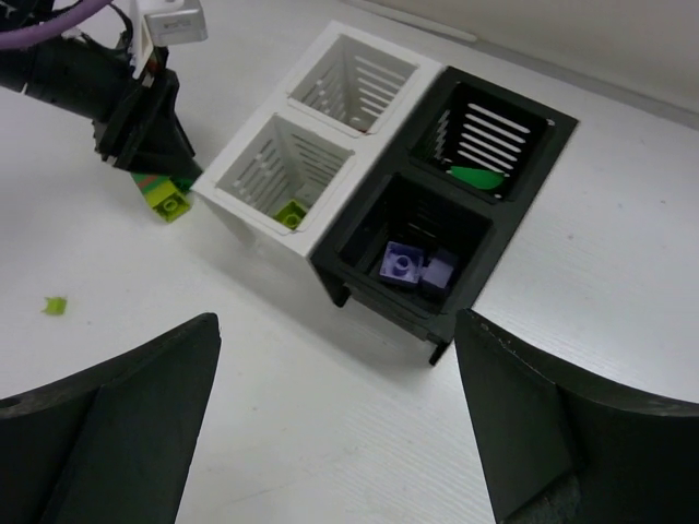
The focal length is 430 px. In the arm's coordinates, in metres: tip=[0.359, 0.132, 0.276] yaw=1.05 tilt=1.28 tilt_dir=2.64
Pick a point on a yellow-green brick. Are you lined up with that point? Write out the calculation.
Yellow-green brick: at (289, 212)
Spot straight below the gripper: (371, 398)
Offset right in the picture ≈ -0.070 m
Offset up in the picture ≈ 0.166 m
Picture right, in the arm's axes = (cos(yaw), sin(yaw)) = (cos(1.05), sin(1.05)) = (0.498, 0.867)
Picture up, in the arm's axes = (-sin(yaw), cos(yaw)) = (-0.867, 0.498)
Move = offset right × picture right + offset up × picture up = -0.070 × (0.498, 0.867) + 0.166 × (-0.867, 0.498) = (-0.179, 0.022) m
Goal = tip + move = (0.359, 0.132) + (-0.179, 0.022) = (0.180, 0.154) m
Distance to move = √((-0.179)² + 0.022²) = 0.180 m
Lined up (within 0.02 m)? 0.180 ≥ 0.02, so no
